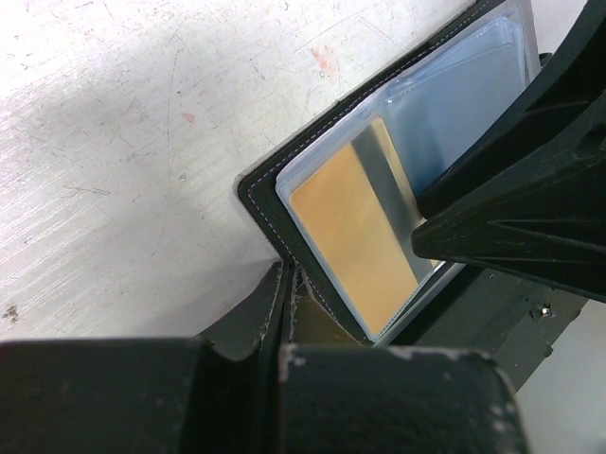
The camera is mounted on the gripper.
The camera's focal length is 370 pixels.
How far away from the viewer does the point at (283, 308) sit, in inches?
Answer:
3.9
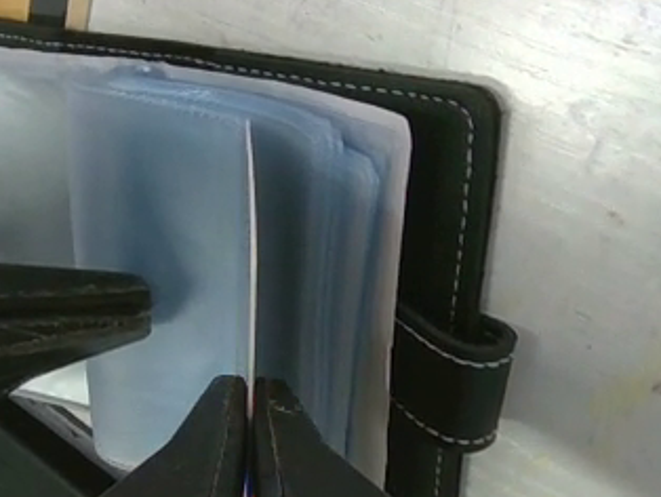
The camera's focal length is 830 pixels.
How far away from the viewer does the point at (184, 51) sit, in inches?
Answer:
6.7
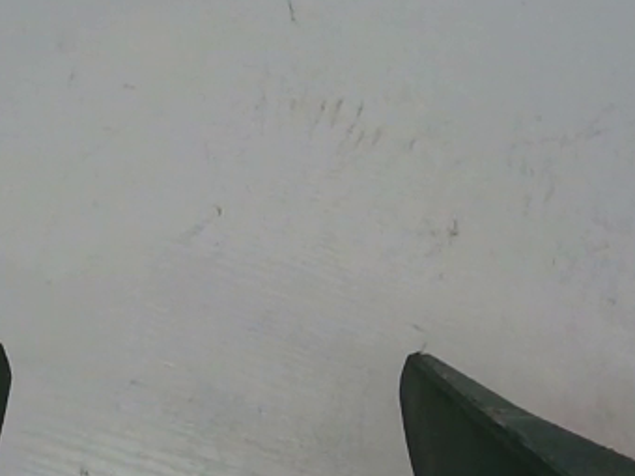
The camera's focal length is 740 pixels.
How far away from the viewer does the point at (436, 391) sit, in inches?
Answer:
5.1
